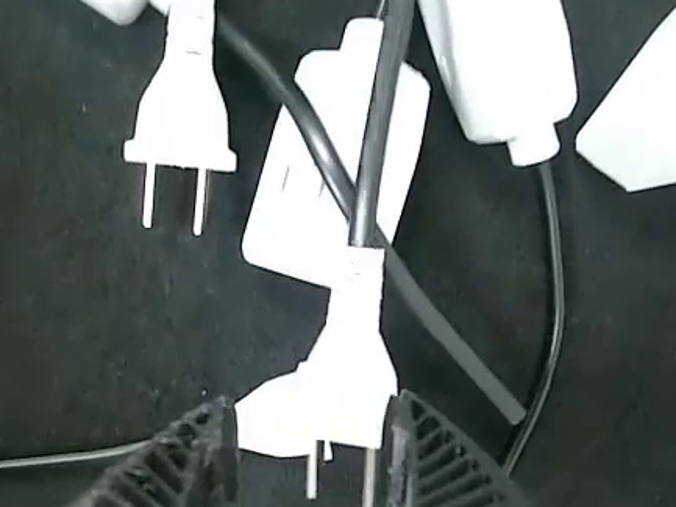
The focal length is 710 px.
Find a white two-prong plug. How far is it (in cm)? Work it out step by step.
Pixel: (181, 122)
Endpoints: (135, 115), (224, 104)
Size in pixels = sqrt((224 - 135)^2 + (115 - 104)^2) = 90 px
Physical size: about 1.9 cm
Distance = focal length * physical size / size in pixels = 710 * 1.9 / 90 = 15.0 cm
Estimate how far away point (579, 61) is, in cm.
17.1
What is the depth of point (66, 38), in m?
0.169
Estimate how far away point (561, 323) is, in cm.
17.7
